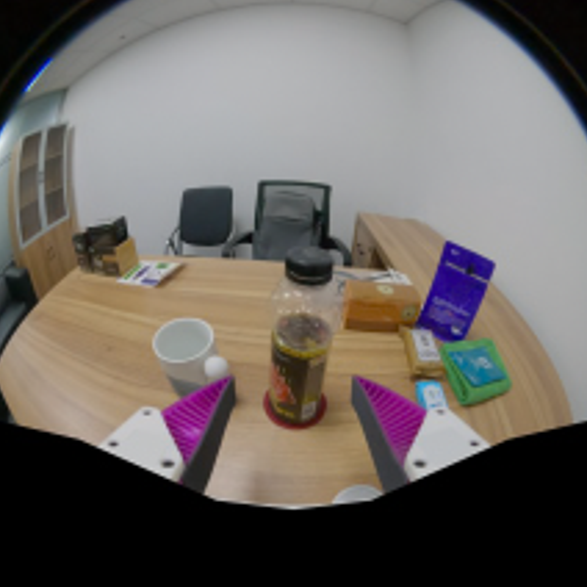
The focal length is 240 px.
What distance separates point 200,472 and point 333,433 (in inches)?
10.39

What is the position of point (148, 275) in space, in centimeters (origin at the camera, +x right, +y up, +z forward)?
(-41.6, 5.0, 60.2)

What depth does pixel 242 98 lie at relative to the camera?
48.36 inches

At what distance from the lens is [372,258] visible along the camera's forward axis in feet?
3.38

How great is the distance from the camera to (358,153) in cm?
141.8

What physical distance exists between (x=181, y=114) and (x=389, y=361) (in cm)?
195.9

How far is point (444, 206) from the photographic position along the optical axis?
3.602ft

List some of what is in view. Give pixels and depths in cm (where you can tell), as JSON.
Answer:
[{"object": "wooden table", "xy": [123, 355], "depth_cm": 35.8}, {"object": "purple box", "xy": [458, 283], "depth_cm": 40.6}, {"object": "cabinet", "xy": [42, 189]}, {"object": "tall clear bottle", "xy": [300, 358]}, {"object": "round red coaster", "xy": [278, 419], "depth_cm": 29.1}, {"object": "white mug", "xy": [184, 350], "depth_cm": 34.5}]

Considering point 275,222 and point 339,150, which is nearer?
point 275,222

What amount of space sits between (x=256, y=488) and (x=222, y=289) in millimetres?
453

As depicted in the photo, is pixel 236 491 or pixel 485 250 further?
pixel 485 250

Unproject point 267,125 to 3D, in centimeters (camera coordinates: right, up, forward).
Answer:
(-18.1, 113.3, 134.5)

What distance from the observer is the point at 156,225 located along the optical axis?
5.664 feet

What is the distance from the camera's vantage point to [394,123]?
1.27 metres

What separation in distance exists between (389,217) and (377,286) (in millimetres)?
1078

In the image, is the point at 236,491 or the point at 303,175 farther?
the point at 303,175

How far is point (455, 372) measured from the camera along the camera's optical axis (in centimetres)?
34.4

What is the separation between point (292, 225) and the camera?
1.23 metres
